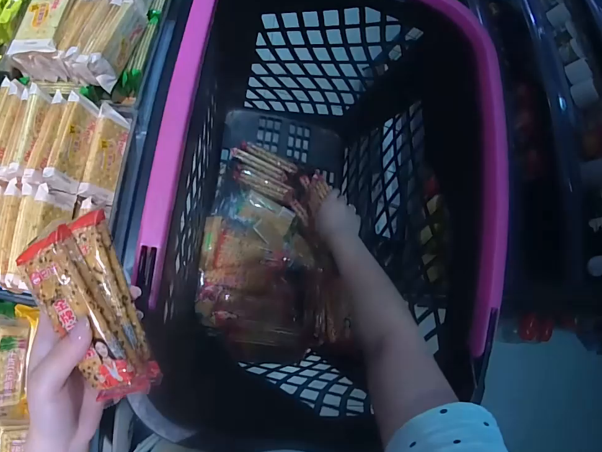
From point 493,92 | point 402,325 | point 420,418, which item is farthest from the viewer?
point 493,92

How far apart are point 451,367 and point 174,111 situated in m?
0.40

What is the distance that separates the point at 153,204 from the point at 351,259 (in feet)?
0.89

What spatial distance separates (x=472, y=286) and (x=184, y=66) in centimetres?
37.9

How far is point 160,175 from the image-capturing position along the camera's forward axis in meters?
0.30

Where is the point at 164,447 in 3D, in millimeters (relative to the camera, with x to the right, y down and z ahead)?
(-132, 225, 323)

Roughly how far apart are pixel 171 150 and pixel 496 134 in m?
0.37

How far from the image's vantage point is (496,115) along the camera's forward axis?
418 millimetres

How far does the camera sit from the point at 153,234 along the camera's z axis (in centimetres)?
29.0

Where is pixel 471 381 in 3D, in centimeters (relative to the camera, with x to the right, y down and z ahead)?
(19.7, 16.1, 37.1)

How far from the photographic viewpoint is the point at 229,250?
0.62m

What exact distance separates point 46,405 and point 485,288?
0.42 metres

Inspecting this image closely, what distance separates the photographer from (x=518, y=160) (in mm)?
805

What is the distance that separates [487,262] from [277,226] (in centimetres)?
39.1

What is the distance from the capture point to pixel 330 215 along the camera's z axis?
0.58 meters

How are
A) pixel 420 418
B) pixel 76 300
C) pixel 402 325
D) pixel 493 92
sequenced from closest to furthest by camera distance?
pixel 76 300 < pixel 420 418 < pixel 402 325 < pixel 493 92

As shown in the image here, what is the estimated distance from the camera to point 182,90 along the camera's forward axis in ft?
1.03

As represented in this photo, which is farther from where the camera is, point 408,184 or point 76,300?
point 408,184

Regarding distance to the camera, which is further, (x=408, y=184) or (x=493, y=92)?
(x=408, y=184)

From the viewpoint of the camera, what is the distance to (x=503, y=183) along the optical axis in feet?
1.32

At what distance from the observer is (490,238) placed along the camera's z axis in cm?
39.5

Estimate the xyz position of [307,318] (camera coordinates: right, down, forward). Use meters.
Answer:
(0.012, 0.147, 0.601)

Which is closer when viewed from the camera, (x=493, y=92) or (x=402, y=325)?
(x=402, y=325)
